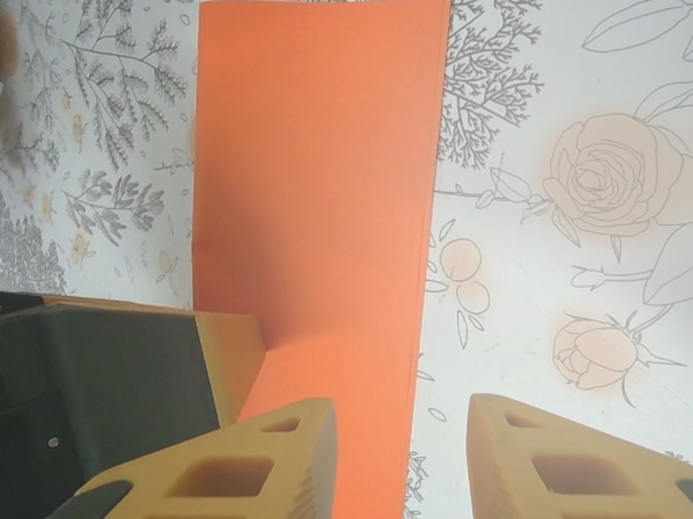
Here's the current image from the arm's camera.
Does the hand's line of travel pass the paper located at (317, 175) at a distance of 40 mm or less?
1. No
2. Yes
2

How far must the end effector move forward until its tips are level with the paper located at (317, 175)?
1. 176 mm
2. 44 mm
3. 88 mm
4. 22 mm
3

